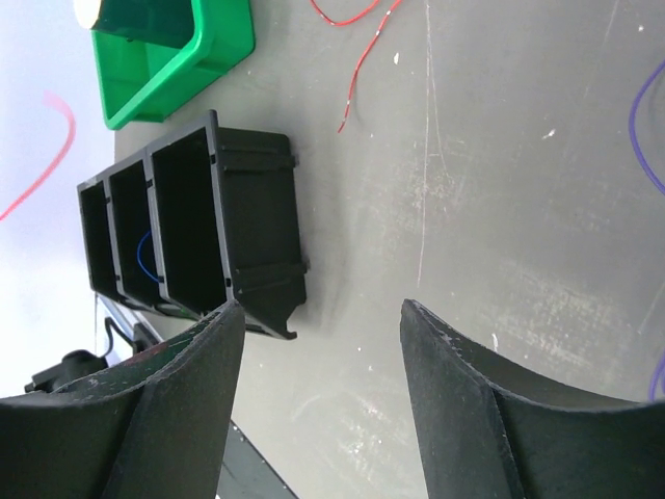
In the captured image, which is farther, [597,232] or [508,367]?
[597,232]

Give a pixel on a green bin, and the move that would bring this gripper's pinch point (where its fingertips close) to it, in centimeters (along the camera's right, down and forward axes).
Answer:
(177,64), offset (-13.0, -18.2, 20.0)

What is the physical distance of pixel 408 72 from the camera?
0.858 feet

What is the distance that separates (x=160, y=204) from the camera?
367 mm

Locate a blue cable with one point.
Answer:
(139, 251)

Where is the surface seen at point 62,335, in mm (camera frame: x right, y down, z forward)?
(-519, 158, 775)

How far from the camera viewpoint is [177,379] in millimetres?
82

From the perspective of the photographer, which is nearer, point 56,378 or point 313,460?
point 313,460

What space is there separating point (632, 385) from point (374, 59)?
0.24 metres

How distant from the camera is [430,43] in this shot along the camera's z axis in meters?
0.25

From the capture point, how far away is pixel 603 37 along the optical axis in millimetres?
188

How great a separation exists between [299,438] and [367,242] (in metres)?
0.21

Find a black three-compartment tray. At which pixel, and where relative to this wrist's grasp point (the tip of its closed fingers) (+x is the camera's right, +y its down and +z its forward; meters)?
(255, 224), offset (-0.056, -0.042, 0.164)

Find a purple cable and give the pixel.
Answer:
(633, 123)

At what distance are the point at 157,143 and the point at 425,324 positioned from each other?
31.6 cm

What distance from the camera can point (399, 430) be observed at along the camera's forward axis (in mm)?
299

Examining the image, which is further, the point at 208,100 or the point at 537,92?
the point at 208,100

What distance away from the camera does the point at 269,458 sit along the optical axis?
42.7cm

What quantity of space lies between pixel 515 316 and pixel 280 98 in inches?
10.12

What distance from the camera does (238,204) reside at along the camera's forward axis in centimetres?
30.1

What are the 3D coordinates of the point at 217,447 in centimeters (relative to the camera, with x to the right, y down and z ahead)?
(-3.2, 5.4, 11.2)
